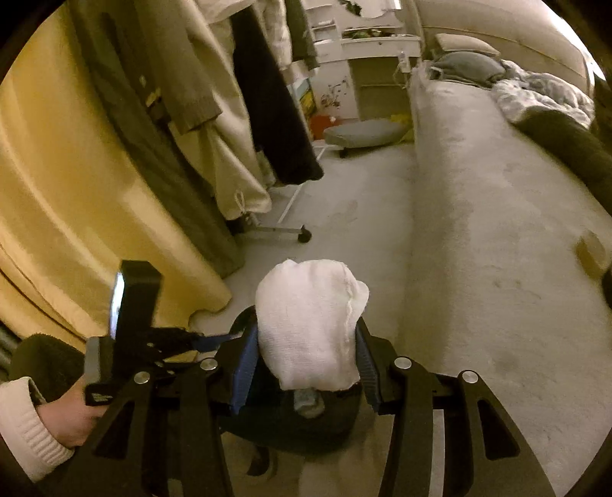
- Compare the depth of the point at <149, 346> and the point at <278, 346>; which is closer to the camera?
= point at <278, 346>
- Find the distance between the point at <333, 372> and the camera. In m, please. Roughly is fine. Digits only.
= 0.10
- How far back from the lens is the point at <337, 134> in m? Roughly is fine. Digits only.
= 1.14
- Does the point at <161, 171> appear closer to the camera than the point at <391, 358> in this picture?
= no
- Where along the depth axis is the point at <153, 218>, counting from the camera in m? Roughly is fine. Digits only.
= 0.47
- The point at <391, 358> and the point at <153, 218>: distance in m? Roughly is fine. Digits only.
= 0.57
